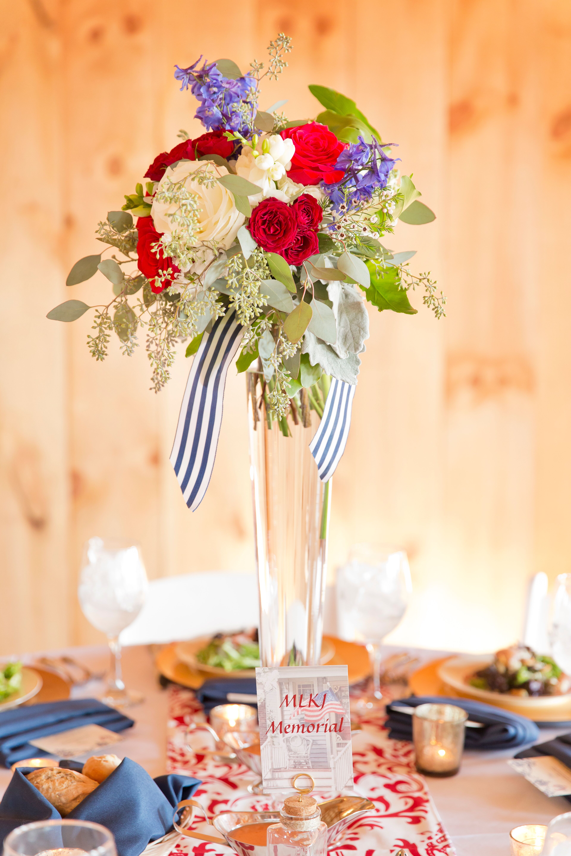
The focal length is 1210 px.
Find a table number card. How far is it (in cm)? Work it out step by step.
Position in the image: (305, 727)
Edges: (298, 666), (316, 790)
Span in pixels = sqrt((316 - 298)^2 + (790 - 666)^2) = 125 px
Physical span ≈ 14.9 cm
Distance from the camera = focal length * physical span / span in pixels = 1210 * 14.9 / 125 = 144.2 cm
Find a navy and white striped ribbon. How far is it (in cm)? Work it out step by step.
Position in the image: (203, 409)
Edges: (187, 505), (227, 313)
Span in pixels = sqrt((227 - 187)^2 + (505 - 313)^2) = 196 px
Physical span ≈ 25.2 cm
Distance from the camera = focal length * physical span / span in pixels = 1210 * 25.2 / 196 = 155.6 cm
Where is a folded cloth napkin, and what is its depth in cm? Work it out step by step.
Position in the image: (477, 713)
Edges: (388, 711), (538, 732)
Span in pixels = sqrt((538 - 388)^2 + (732 - 711)^2) = 151 px
Physical span ≈ 21.5 cm
Distance from the camera = focal length * physical span / span in pixels = 1210 * 21.5 / 151 = 172.3 cm
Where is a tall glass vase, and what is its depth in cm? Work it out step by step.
Position in the image: (287, 531)
Edges: (258, 374), (297, 664)
Span in pixels = sqrt((297 - 258)^2 + (664 - 374)^2) = 293 px
Physical span ≈ 38.0 cm
Distance from the camera = focal length * physical span / span in pixels = 1210 * 38.0 / 293 = 156.9 cm
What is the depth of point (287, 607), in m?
1.575
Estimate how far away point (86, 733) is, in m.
1.719
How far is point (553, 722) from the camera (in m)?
1.787
